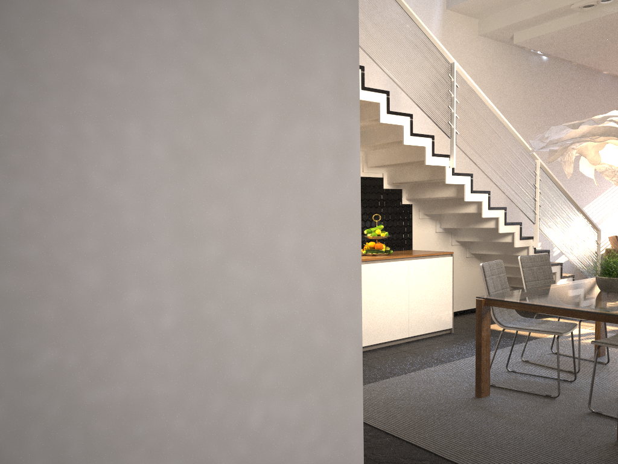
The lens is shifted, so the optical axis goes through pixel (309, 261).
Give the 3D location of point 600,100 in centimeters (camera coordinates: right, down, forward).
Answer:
(473, -261, 869)

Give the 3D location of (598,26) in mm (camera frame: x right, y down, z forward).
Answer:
(3338, -2710, 6165)

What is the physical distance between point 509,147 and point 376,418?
3.65m

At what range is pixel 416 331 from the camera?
5503mm

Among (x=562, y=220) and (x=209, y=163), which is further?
(x=562, y=220)

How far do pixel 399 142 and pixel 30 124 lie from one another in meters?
5.06

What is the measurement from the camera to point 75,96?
0.92 feet

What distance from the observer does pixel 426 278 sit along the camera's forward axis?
18.2 feet

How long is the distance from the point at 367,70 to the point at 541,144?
240 centimetres

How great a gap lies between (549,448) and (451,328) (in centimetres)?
297

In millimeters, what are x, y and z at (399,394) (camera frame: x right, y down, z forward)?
(652, 956, 3833)

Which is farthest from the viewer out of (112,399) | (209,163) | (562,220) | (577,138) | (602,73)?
(602,73)

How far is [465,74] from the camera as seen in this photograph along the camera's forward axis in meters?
5.20

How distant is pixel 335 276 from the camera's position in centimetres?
39

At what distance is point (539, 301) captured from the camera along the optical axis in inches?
137

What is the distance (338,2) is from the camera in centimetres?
38

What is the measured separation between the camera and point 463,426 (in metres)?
3.23

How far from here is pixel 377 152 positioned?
562 cm

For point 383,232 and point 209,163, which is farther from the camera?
point 383,232

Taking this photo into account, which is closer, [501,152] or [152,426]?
[152,426]

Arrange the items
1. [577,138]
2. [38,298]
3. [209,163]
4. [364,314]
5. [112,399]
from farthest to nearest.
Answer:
[364,314] > [577,138] > [209,163] > [112,399] > [38,298]

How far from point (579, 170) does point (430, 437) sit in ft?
22.5

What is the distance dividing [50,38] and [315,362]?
255 mm
